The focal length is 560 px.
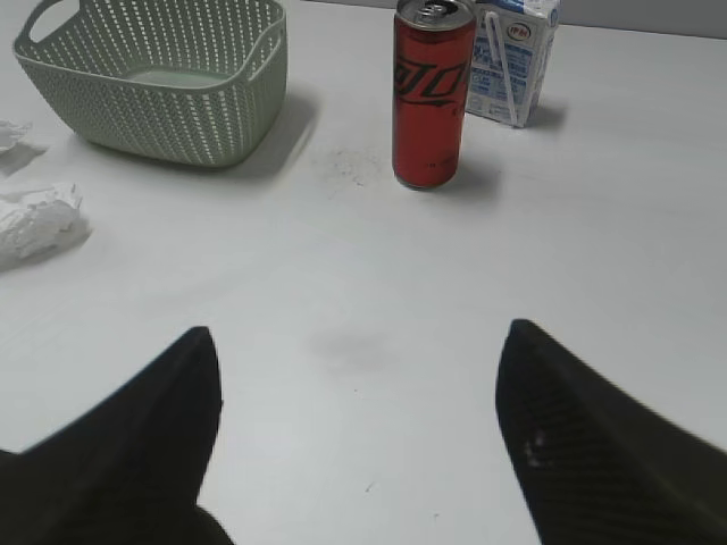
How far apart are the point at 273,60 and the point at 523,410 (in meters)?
0.41

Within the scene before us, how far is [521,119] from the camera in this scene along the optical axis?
506 mm

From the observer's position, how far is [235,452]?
12.97 inches

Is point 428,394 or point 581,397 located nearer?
point 581,397

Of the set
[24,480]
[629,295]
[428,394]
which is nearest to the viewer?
[24,480]

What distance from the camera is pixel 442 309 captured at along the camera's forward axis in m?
0.39

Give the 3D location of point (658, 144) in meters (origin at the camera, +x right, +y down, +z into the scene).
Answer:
(0.258, -0.095, 0.495)

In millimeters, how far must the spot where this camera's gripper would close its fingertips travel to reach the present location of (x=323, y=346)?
256

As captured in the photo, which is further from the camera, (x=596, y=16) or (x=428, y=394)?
(x=596, y=16)

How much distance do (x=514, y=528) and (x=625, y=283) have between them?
19.2cm

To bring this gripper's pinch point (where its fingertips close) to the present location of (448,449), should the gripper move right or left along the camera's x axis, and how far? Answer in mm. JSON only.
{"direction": "right", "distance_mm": 49}

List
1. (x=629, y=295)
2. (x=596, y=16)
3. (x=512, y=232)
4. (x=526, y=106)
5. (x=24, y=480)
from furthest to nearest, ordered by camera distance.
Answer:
(x=596, y=16) → (x=526, y=106) → (x=512, y=232) → (x=629, y=295) → (x=24, y=480)

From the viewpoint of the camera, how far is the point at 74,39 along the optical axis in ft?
1.68

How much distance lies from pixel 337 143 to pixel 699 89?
35.6 cm

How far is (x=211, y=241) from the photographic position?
0.44 metres

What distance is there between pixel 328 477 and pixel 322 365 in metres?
0.07

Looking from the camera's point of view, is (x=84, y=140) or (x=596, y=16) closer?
(x=84, y=140)

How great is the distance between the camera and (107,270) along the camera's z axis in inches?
16.57

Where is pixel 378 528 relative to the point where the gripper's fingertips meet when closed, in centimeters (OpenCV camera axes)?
(0.8, 12.3, 18.0)

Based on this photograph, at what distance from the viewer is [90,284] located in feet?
1.36

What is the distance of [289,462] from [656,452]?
0.28 m

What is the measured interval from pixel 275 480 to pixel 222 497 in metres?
0.03

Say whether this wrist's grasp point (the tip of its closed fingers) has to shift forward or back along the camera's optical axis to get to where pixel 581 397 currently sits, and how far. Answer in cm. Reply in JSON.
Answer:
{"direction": "back", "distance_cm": 3.4}

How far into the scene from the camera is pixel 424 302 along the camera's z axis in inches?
15.49

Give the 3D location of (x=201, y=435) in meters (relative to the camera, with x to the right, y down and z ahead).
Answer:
(-0.031, 0.035, 0.107)

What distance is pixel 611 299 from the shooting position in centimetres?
39.1

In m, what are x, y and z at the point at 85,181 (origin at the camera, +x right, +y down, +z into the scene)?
(-0.243, -0.061, 0.487)
